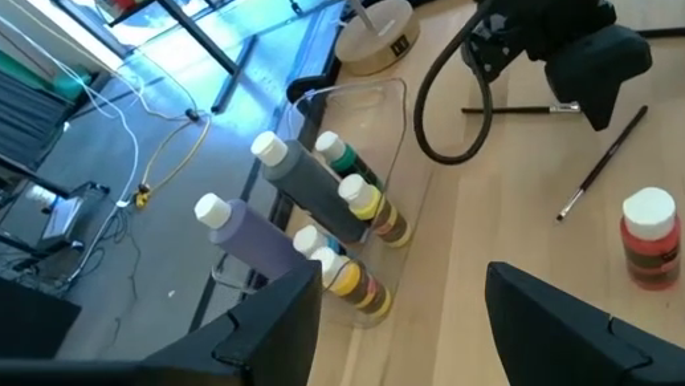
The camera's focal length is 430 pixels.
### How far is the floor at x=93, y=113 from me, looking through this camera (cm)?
Measured from the camera, the floor at x=93, y=113 is 443 cm away.

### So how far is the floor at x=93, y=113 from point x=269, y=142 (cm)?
From the floor at x=93, y=113 to point x=269, y=142 it is 477 cm.

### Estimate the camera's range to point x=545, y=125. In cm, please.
In this image, the depth of point x=545, y=125 is roughly 44 cm.

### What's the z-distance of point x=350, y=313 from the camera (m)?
Looking through the camera, point x=350, y=313 is about 0.44 m away.

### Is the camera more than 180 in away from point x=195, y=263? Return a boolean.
False

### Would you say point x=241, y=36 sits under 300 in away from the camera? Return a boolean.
True

